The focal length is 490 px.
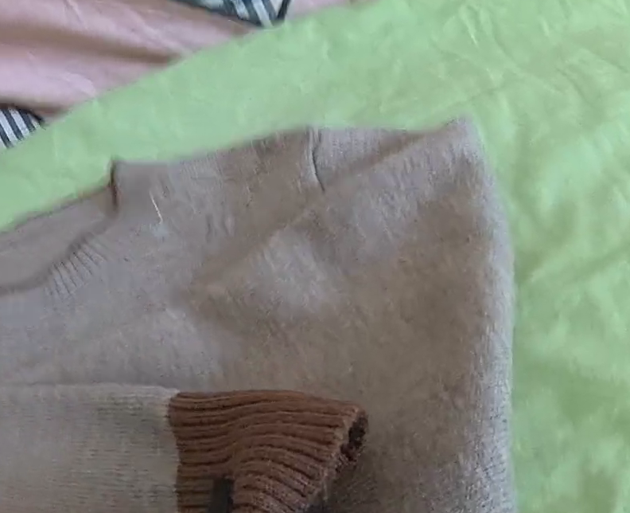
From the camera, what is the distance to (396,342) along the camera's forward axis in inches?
5.19

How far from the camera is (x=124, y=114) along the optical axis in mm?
335

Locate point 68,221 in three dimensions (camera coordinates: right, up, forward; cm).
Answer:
(-14.7, 2.7, 27.0)

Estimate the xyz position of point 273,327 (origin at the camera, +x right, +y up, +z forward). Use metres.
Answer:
(-0.014, -0.024, 0.165)

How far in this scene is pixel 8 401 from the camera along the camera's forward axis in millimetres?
179

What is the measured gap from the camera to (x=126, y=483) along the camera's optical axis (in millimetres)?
134

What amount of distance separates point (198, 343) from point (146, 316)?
0.03m

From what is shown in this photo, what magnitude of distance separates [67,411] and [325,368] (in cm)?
10.6

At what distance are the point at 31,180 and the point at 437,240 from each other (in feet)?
1.01

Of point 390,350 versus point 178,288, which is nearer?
point 390,350

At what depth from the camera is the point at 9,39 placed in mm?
312

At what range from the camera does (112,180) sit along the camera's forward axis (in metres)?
0.26

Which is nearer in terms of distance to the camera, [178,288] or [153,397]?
[153,397]

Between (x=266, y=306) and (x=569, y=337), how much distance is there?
104mm

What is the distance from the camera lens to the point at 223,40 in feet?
1.09

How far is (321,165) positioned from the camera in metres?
0.20

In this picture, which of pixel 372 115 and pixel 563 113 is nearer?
pixel 563 113

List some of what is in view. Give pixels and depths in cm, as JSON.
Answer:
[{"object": "beige knit sweater", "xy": [303, 272], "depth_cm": 17.2}]
